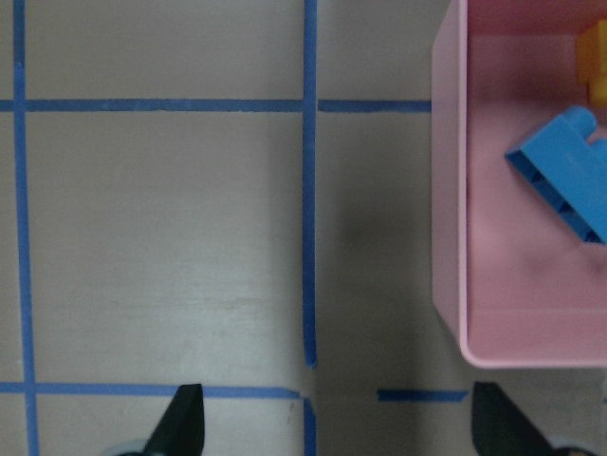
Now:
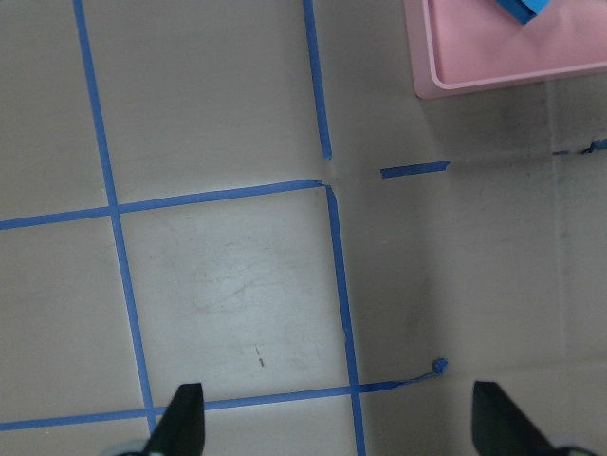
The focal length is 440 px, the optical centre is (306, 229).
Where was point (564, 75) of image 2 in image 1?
out of view
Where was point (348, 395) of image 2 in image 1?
out of view
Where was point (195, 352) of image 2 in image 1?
out of view
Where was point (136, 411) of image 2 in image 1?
out of view
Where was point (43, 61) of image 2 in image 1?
out of view
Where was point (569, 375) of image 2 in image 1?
out of view
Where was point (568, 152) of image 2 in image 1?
out of view
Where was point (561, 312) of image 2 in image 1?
out of view
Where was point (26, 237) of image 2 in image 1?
out of view
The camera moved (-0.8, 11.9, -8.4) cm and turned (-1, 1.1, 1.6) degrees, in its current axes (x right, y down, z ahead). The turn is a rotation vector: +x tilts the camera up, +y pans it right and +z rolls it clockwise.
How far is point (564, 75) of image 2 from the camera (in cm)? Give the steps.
In image 1: out of view, so can't triangulate
Depth by eye ≈ 43.3 cm
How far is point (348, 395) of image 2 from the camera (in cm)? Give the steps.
In image 1: out of view, so can't triangulate
Depth by eye ≈ 50.6 cm
